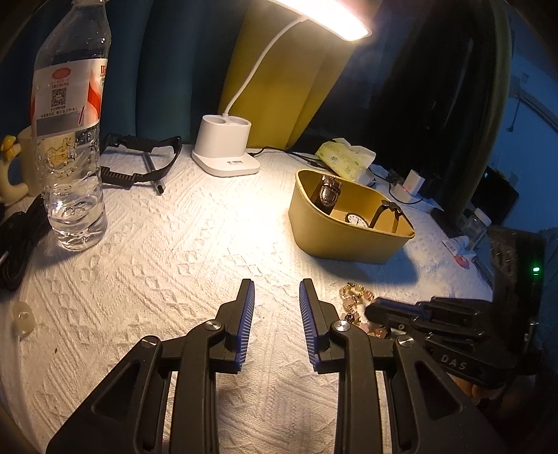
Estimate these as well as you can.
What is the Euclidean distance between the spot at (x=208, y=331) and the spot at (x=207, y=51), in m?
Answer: 0.407 m.
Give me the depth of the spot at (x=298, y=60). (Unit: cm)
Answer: 31.1 cm.
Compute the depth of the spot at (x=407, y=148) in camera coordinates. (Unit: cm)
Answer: 87.3 cm.
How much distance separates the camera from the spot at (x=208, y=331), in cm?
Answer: 7.3 cm.
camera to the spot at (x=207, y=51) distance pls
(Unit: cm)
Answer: 26.5 cm.
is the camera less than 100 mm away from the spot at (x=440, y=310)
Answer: No.
